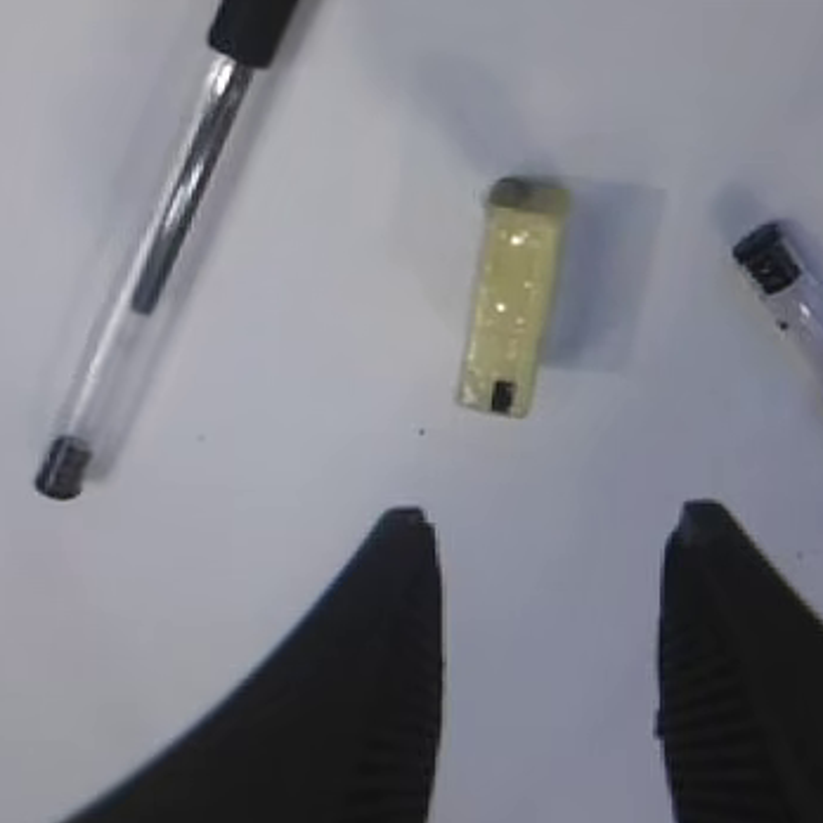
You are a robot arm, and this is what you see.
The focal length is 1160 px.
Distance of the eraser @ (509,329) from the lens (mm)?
171 mm
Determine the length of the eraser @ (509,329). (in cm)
3.6 cm
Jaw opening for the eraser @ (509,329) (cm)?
1.2 cm
